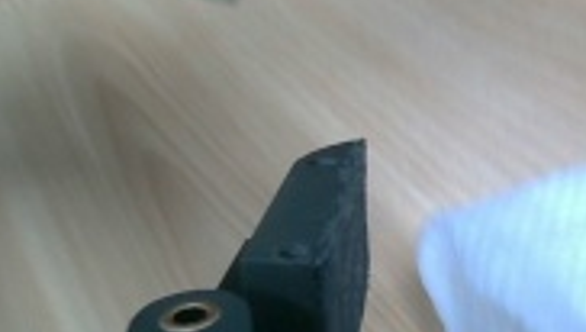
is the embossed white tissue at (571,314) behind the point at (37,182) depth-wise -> No.
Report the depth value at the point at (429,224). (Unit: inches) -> 7.4 inches.
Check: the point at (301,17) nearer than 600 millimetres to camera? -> Yes.
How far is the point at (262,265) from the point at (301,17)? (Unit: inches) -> 7.9 inches.
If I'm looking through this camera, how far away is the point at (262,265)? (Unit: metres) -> 0.073 metres.
